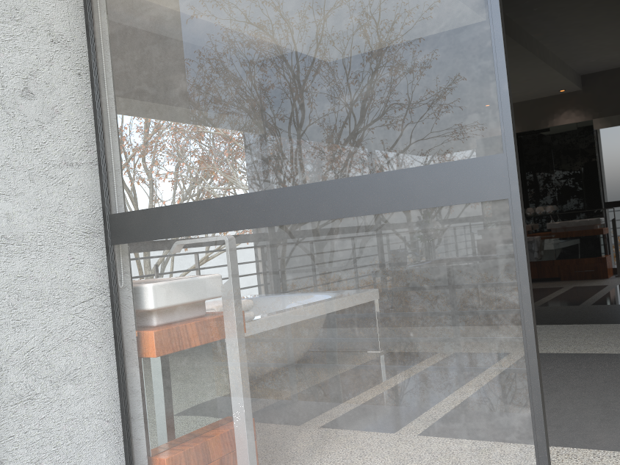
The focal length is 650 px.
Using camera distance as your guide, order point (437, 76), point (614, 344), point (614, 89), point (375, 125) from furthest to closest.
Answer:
point (614, 89), point (614, 344), point (437, 76), point (375, 125)

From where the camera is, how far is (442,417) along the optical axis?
248 centimetres

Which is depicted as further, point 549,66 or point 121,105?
point 549,66

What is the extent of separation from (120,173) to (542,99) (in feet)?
12.6

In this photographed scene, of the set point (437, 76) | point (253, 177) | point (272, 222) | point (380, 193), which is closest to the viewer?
point (380, 193)

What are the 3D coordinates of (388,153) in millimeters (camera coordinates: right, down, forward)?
(304, -308, 2518)

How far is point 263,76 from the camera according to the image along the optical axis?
12.3 feet

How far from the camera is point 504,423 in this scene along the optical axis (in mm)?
2612

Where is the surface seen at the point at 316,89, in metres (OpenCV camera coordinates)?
(0.03, -0.70, 3.21)

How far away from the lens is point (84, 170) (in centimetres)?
197

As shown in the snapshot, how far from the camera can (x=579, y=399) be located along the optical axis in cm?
329

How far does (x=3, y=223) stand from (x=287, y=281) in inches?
32.4

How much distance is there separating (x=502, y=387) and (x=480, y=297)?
0.89 m

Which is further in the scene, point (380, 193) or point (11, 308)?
point (11, 308)

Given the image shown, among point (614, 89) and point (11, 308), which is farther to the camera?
point (614, 89)

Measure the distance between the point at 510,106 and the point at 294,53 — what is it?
2523 millimetres

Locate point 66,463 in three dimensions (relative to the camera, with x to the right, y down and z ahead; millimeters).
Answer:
(-673, 638, 1836)

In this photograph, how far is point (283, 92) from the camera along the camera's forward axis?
11.4 feet

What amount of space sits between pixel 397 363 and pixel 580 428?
6.21 feet

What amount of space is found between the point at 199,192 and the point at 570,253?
28.0ft

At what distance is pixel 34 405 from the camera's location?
5.82 ft

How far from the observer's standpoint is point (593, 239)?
5.43 meters

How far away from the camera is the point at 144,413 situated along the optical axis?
2505 millimetres
